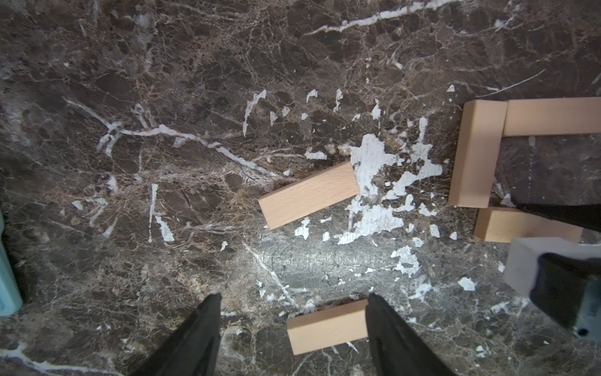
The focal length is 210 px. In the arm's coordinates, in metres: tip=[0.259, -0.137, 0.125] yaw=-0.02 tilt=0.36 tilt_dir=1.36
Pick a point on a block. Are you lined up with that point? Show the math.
Block: pixel (328, 187)
Where the gripper would land: (285, 227)
Gap right in the picture ≈ 0.038 m
Gap up in the picture ≈ 0.040 m
Picture right, in the arm's axes = (cos(yaw), sin(yaw)) = (cos(-0.02), sin(-0.02)) = (1.000, -0.020)
Picture up, in the arm's axes = (-sin(yaw), cos(yaw)) = (0.020, 1.000)
Move = gap right × picture right + gap up × picture up = 0.038 × (1.000, -0.020) + 0.040 × (0.020, 1.000) = (0.039, 0.039) m
Goal = tip + move = (0.259, -0.137) + (0.039, 0.039) = (0.298, -0.098) m
Distance to move = √(0.039² + 0.039²) = 0.055 m
Lined up (within 0.02 m)? 0.055 ≥ 0.02, so no
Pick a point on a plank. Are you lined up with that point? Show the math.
Plank: pixel (326, 328)
Where the gripper would land: (285, 227)
Gap right in the picture ≈ 0.040 m
Gap up in the picture ≈ -0.094 m
Picture right, in the arm's axes = (cos(yaw), sin(yaw)) = (cos(-0.02), sin(-0.02)) = (1.000, -0.020)
Picture up, in the arm's axes = (-sin(yaw), cos(yaw)) = (0.020, 1.000)
Move = gap right × picture right + gap up × picture up = 0.040 × (1.000, -0.020) + (-0.094) × (0.020, 1.000) = (0.038, -0.095) m
Goal = tip + move = (0.259, -0.137) + (0.038, -0.095) = (0.297, -0.232) m
Distance to move = √(0.038² + (-0.095)²) = 0.102 m
Lined up (within 0.02 m)? 0.102 ≥ 0.02, so no
